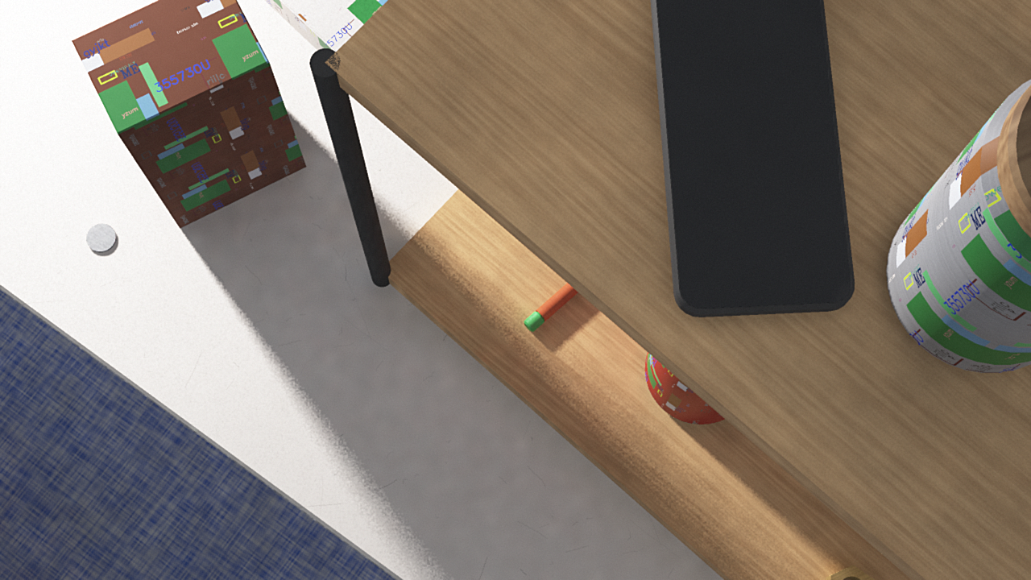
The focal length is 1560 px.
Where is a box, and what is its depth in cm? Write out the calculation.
Location: (192, 102)
Edge pixels: (119, 137), (269, 63)
Span in the image = sqrt((269 - 119)^2 + (137 - 63)^2) = 167 px
Physical span ≈ 8.8 cm
Distance = focal length * physical span / span in the image = 1560 * 8.8 / 167 = 82.2 cm
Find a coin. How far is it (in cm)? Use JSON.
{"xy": [101, 238], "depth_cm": 97.4}
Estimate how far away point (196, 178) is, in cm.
92.0
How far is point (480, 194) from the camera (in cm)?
63.5
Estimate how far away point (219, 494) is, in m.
1.795
